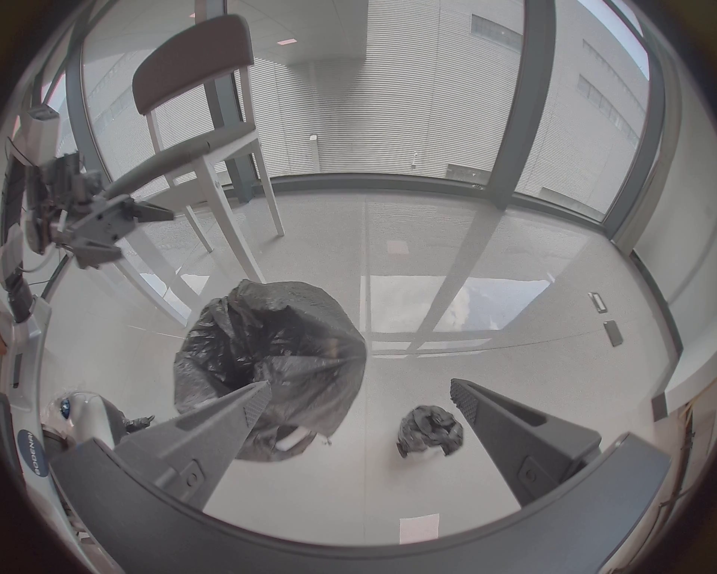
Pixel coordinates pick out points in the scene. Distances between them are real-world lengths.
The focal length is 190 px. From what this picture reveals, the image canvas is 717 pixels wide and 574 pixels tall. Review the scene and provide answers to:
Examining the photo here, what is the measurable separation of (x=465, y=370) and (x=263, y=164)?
2.683ft

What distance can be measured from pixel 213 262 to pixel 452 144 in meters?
1.276

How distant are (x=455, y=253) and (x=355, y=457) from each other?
706 mm

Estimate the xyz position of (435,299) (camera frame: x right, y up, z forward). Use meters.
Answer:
(0.228, -0.036, 0.554)

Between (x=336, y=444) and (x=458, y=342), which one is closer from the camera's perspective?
(x=336, y=444)

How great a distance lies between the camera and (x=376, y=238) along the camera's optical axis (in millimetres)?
728

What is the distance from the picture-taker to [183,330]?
473mm

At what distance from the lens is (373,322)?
512 mm

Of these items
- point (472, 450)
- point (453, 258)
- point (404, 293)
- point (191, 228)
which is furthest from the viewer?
point (191, 228)

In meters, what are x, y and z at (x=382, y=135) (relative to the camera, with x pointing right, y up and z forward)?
(0.123, 0.769, 0.823)

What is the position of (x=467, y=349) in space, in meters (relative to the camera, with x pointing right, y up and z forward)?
(0.287, -0.163, 0.455)

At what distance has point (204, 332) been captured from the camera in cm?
23.4

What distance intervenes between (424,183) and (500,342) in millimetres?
865

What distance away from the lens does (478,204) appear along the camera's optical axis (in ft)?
3.065

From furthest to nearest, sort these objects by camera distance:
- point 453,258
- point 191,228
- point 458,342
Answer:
point 191,228 > point 453,258 > point 458,342

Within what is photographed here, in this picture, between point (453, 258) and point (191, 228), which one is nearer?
point (453, 258)

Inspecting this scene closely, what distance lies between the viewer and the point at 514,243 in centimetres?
72.9

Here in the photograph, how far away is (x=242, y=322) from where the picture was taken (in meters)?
0.237

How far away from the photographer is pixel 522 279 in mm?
598

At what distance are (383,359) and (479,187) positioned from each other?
1.123 m

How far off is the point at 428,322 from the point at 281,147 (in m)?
1.101

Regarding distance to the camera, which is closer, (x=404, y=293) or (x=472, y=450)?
(x=472, y=450)

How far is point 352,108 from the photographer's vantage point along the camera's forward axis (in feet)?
2.371
